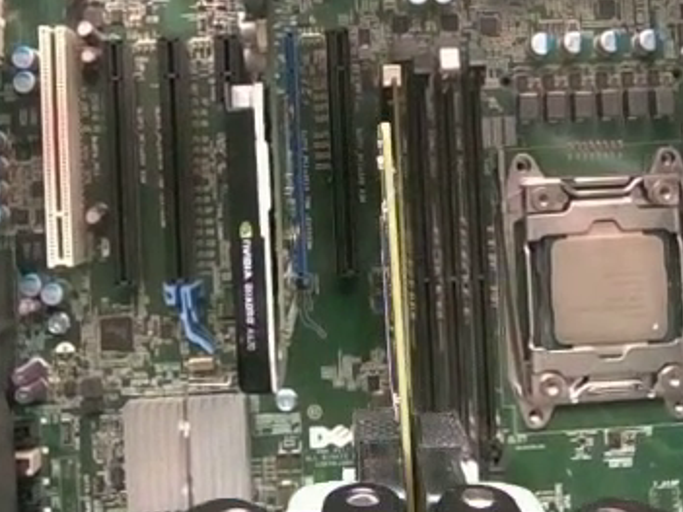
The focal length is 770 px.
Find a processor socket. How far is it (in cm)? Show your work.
Pixel: (606, 285)
Opposite edges: (596, 178), (612, 400)
Span in the image = sqrt((612 - 596)**2 + (400 - 178)**2) = 223 px
True span ~ 8.3 cm
Depth = focal length * true span / span in the image = 770 * 8.3 / 223 = 28.7 cm
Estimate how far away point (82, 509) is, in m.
0.283
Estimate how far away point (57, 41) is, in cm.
27.2
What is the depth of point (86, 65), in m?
0.286
